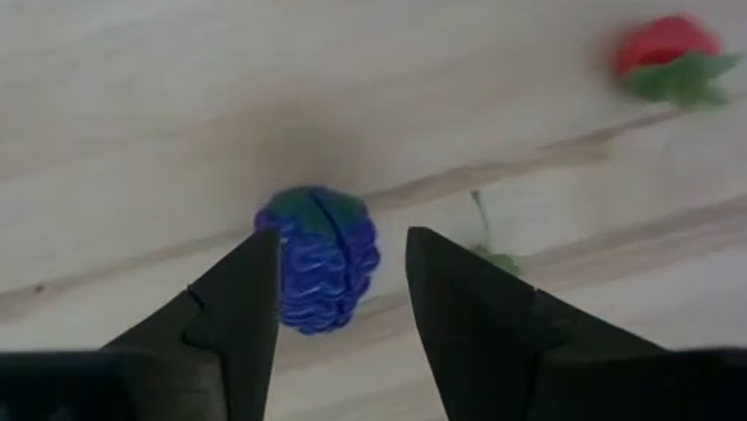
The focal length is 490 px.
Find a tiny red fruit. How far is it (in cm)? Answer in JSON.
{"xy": [671, 58], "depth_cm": 18.9}
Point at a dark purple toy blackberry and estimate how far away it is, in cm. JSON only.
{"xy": [318, 216], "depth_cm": 17.4}
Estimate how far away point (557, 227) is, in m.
0.223
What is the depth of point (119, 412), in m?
0.036
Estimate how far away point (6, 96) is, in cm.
19.8
